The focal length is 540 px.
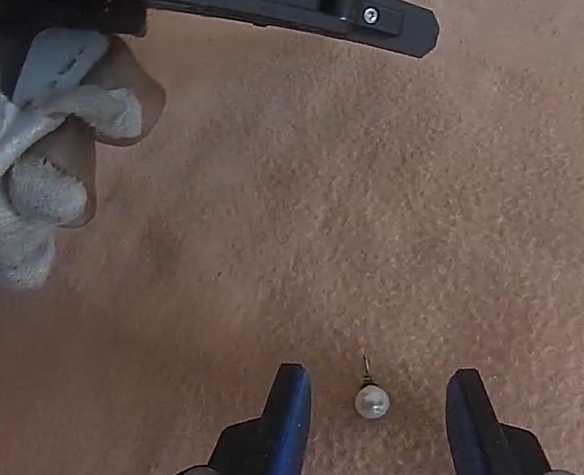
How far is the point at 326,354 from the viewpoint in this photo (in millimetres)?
145

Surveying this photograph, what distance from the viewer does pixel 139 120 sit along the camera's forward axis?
6.10 inches

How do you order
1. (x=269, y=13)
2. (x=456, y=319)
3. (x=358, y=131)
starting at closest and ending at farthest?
(x=269, y=13) < (x=456, y=319) < (x=358, y=131)

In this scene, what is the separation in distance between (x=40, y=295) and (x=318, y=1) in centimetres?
13.9

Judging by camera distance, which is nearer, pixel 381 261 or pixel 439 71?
pixel 381 261

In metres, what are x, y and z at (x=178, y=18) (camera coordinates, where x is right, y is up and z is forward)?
(-0.070, 0.127, 0.296)

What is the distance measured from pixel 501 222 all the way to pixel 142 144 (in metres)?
0.149

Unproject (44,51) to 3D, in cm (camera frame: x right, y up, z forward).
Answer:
(-7.0, 5.0, 13.2)

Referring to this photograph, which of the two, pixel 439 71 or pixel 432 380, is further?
pixel 439 71

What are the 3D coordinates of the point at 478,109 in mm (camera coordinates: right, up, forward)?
(70, 49, 194)

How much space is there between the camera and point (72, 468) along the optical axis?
13.9 centimetres

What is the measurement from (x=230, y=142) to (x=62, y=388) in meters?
0.111

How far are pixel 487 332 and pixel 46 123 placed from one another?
0.134 m

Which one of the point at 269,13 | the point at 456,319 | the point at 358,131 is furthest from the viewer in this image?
the point at 358,131

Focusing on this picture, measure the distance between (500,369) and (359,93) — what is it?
127 mm

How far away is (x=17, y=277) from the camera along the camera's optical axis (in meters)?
0.159

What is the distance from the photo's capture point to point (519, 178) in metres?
0.169

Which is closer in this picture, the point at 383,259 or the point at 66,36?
the point at 66,36

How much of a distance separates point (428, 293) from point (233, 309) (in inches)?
2.27

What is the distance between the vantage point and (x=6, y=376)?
0.164m

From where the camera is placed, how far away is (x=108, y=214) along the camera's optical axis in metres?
0.200

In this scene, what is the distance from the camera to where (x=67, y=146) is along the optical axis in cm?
14.9

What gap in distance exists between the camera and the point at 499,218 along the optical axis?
16.0 cm
